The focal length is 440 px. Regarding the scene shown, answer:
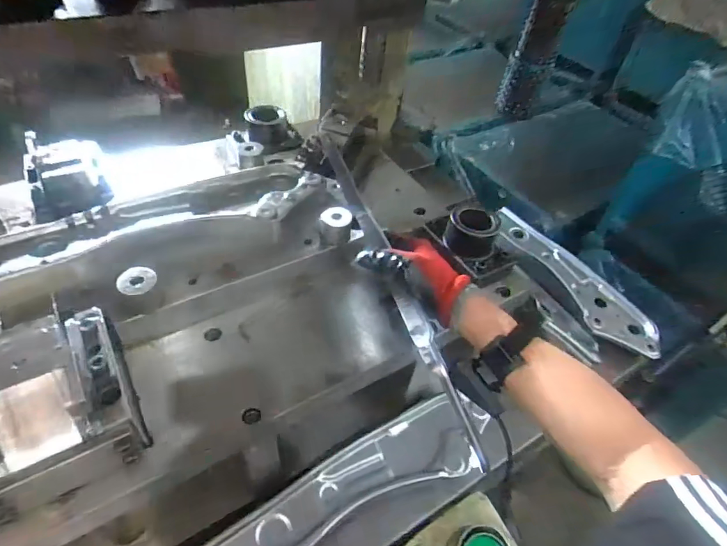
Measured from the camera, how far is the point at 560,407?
1.362 ft

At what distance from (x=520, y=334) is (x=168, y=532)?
49.2cm

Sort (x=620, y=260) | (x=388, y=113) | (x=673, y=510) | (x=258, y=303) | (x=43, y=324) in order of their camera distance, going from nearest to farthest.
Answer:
(x=673, y=510)
(x=43, y=324)
(x=258, y=303)
(x=388, y=113)
(x=620, y=260)

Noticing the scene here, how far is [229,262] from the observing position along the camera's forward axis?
0.554 meters

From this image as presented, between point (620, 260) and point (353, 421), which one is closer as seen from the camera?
point (353, 421)

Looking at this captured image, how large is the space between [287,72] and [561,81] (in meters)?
1.763

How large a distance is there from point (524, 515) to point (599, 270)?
1.460 m

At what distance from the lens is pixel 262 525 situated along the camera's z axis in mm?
566

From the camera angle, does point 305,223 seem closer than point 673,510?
No

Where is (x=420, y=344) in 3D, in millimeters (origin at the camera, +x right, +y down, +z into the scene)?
(58, 73, 452)

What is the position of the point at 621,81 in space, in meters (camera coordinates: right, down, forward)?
(1.128, -0.836, 1.944)

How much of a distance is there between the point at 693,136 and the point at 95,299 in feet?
5.293

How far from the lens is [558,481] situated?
0.576m

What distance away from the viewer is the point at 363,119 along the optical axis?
1179 mm

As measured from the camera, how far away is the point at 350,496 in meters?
0.605

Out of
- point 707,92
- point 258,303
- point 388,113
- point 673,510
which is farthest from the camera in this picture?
point 707,92

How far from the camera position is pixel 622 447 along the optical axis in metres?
0.381

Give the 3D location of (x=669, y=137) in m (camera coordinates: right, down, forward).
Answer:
(0.991, -0.439, 1.440)

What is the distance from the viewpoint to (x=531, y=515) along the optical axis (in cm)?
62.0

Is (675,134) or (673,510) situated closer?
(673,510)

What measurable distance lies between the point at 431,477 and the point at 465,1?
61.2 centimetres

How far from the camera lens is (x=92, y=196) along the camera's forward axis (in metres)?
0.611

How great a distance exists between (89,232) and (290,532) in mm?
457
